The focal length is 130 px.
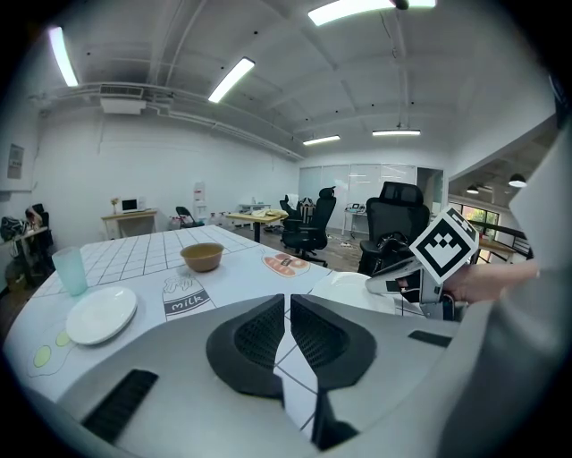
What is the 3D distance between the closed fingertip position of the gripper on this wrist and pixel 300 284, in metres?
0.195

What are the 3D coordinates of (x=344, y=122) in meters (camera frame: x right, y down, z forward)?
(1.911, -3.521, 3.633)

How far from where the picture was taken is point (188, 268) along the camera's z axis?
30.9 cm

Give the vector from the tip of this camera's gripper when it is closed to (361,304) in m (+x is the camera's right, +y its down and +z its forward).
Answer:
(0.128, 0.086, 0.100)

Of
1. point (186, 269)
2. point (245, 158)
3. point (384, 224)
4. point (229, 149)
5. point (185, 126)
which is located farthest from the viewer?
point (245, 158)

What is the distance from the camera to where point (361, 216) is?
416.9cm

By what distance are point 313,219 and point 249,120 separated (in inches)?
152.22

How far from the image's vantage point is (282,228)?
400.5cm

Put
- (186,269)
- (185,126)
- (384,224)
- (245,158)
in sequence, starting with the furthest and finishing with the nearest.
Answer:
(245,158)
(185,126)
(384,224)
(186,269)

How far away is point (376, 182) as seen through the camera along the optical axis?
12.744ft

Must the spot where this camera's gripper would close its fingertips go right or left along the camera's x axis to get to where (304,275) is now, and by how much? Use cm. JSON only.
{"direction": "right", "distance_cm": 3.5}

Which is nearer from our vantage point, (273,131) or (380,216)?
(380,216)

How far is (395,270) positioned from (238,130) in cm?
409.1

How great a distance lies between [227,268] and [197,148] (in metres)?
3.872

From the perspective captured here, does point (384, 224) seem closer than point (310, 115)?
Yes

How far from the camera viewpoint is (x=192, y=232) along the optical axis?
2.154ft

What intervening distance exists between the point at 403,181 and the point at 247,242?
16.402 feet

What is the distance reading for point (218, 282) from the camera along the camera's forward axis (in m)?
0.275

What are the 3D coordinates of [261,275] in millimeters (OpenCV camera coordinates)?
(-63, 116, 318)

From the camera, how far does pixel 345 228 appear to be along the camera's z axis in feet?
15.039

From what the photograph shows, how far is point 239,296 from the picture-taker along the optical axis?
0.238 metres

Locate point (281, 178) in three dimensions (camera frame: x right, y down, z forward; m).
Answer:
(-0.203, -1.984, 5.157)

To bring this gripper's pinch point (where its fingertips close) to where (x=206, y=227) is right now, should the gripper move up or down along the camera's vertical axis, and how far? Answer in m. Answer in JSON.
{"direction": "up", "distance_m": 0.059}

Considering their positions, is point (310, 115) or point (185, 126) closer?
point (185, 126)

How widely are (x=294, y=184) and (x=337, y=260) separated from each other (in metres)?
4.403

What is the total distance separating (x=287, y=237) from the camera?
1.794 m

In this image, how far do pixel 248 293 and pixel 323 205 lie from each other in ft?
5.601
